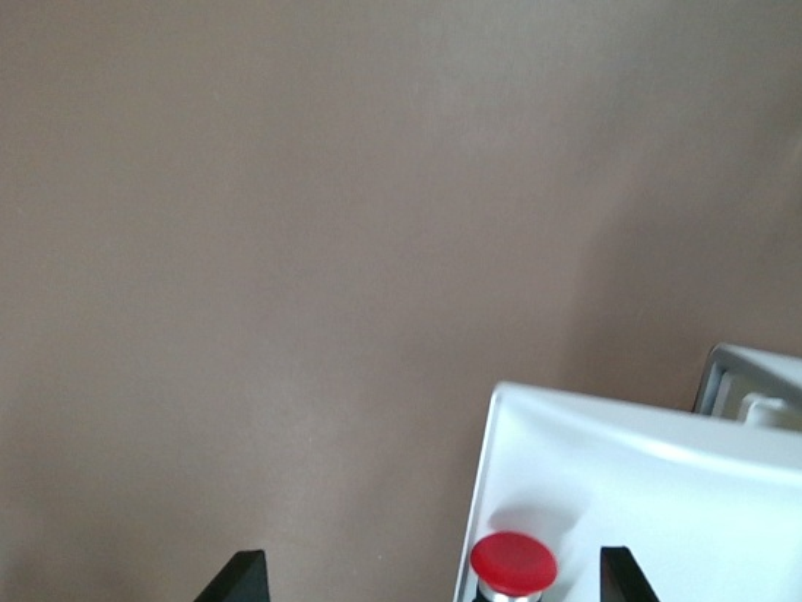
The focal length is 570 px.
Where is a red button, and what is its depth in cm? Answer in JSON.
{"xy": [512, 561], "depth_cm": 24.3}
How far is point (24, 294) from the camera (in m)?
0.400
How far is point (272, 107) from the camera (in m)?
0.360
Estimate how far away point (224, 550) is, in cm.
44.7
